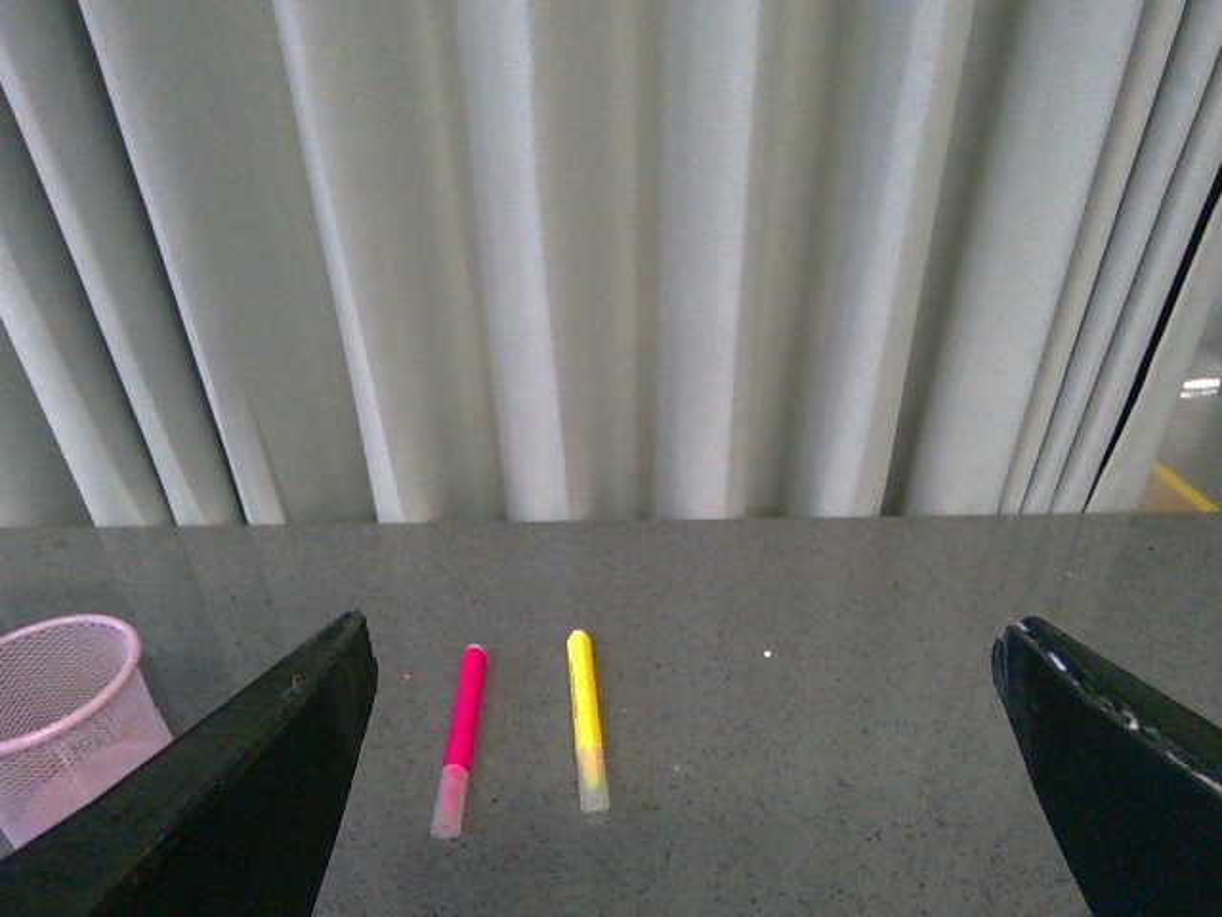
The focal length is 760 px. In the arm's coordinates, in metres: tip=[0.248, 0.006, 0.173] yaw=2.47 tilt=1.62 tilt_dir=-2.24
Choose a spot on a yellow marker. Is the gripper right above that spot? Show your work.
Yellow marker: pixel (587, 730)
Spot straight below the gripper: below the image
Gap right in the image ≈ -0.032 m
Gap up in the image ≈ 0.251 m
Image right, in the arm's axes = (cos(yaw), sin(yaw)) = (cos(2.47), sin(2.47)) = (-0.783, 0.622)
Image up, in the arm's axes = (-sin(yaw), cos(yaw)) = (-0.622, -0.783)
Move = gap right × image right + gap up × image up = -0.032 × (-0.783, 0.622) + 0.251 × (-0.622, -0.783) = (-0.131, -0.216) m
Goal = tip + move = (0.248, 0.006) + (-0.131, -0.216) = (0.117, -0.210) m
Distance to move = √((-0.131)² + (-0.216)²) = 0.253 m
Lined up (within 0.02 m)? 0.253 ≥ 0.02, so no
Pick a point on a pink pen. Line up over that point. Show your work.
Pink pen: pixel (461, 753)
Spot straight below the gripper: below the image
Gap right in the image ≈ -0.103 m
Gap up in the image ≈ 0.232 m
Image right, in the arm's axes = (cos(yaw), sin(yaw)) = (cos(2.47), sin(2.47)) = (-0.783, 0.622)
Image up, in the arm's axes = (-sin(yaw), cos(yaw)) = (-0.622, -0.783)
Move = gap right × image right + gap up × image up = -0.103 × (-0.783, 0.622) + 0.232 × (-0.622, -0.783) = (-0.064, -0.246) m
Goal = tip + move = (0.248, 0.006) + (-0.064, -0.246) = (0.184, -0.240) m
Distance to move = √((-0.064)² + (-0.246)²) = 0.254 m
Lined up already (within 0.02 m)? 0.254 ≥ 0.02, so no
